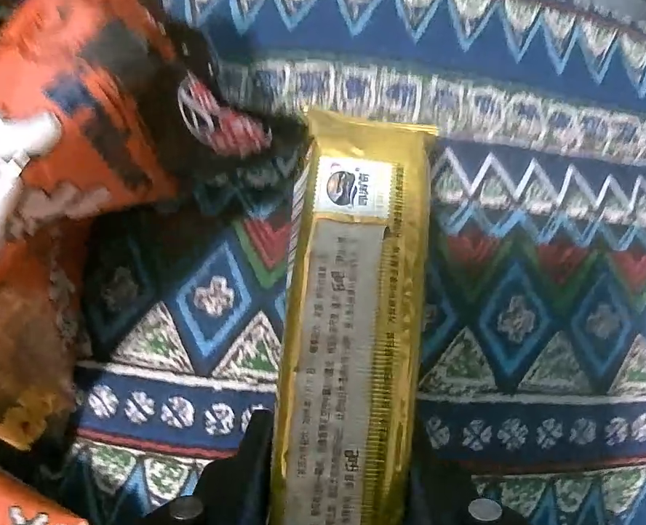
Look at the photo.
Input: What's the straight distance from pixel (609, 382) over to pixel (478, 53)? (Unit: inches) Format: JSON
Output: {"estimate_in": 5.7}
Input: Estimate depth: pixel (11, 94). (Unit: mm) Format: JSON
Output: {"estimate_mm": 88}
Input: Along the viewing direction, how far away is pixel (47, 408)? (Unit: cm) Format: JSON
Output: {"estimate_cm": 11.9}
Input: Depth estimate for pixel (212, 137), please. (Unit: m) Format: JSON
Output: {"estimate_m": 0.132}
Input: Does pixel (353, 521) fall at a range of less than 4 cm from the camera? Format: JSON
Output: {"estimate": false}
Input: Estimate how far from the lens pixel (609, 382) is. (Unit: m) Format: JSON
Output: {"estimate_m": 0.139}
